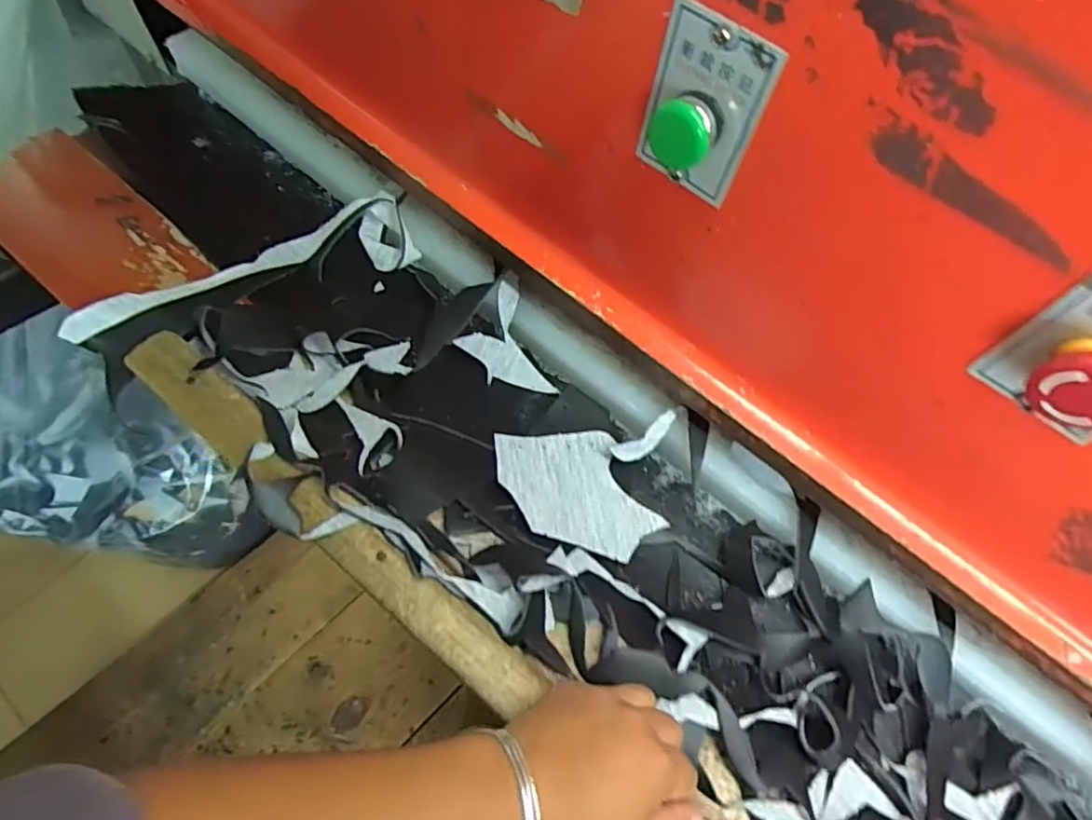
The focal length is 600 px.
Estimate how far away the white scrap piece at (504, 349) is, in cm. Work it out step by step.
Opposite edges: (501, 276), (546, 394)
Physical size ≈ 10.9 cm
Size in the image = √((546 - 501)² + (394 - 276)²) = 126 px
Depth = focal length · physical size / size in the image = 600 · 10.9 / 126 = 51.9 cm
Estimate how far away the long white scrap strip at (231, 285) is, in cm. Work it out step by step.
Opposite edges: (58, 333), (404, 226)
Physical size ≈ 30.2 cm
Size in the image = √((404 - 58)² + (333 - 226)²) = 362 px
Depth = focal length · physical size / size in the image = 600 · 30.2 / 362 = 50.1 cm
